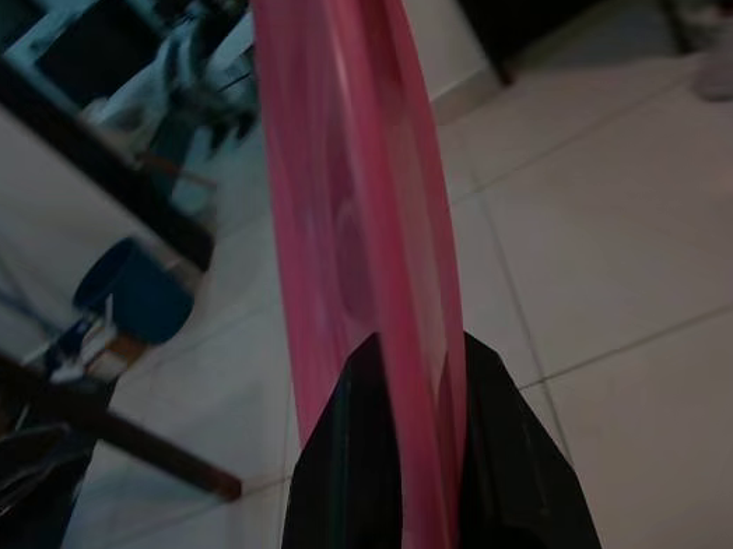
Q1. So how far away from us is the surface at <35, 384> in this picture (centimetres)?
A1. 93

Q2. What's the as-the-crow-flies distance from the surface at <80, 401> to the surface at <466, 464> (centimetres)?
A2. 107

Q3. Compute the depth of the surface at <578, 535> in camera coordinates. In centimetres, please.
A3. 6

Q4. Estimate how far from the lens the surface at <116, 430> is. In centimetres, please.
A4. 104

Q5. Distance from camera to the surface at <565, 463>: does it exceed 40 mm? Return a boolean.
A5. True

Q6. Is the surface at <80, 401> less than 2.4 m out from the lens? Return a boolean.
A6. True

